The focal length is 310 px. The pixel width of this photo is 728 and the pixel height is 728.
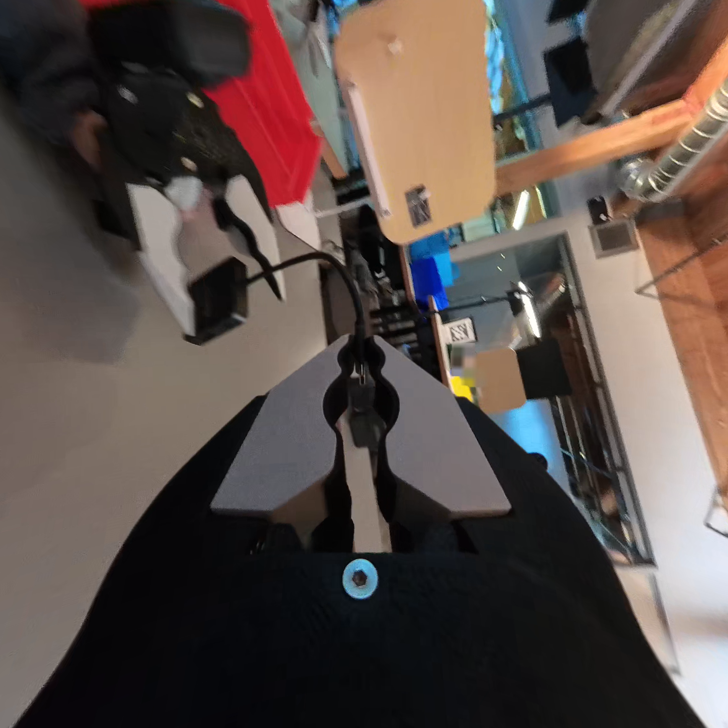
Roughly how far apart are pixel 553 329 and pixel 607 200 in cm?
152.8

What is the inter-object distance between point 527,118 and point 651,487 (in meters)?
4.721

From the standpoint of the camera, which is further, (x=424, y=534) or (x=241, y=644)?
(x=424, y=534)

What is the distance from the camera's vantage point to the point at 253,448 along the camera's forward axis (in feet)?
0.257

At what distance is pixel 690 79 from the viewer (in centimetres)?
230.1

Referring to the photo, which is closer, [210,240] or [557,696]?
[557,696]

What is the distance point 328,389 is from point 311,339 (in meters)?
0.478

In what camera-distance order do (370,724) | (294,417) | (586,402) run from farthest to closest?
(586,402), (294,417), (370,724)

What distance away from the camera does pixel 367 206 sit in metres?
2.653

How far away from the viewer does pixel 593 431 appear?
3457 millimetres

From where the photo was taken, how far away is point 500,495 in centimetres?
6.7

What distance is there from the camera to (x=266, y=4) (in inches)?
14.94

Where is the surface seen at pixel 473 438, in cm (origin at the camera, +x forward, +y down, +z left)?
(8.1, 1.9, -2.9)

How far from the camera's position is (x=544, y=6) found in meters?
3.731

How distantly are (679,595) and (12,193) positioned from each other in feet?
16.235

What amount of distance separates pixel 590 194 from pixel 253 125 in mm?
4636

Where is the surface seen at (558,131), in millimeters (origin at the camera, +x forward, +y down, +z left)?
(3818, -2871, -2395)

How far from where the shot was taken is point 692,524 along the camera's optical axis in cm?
303.7

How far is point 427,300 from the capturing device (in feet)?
6.528

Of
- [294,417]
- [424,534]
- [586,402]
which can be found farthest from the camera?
[586,402]

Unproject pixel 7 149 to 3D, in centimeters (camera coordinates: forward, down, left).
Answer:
(19.7, -13.8, 23.0)

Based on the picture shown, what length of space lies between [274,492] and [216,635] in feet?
0.086

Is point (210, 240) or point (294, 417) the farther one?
point (210, 240)
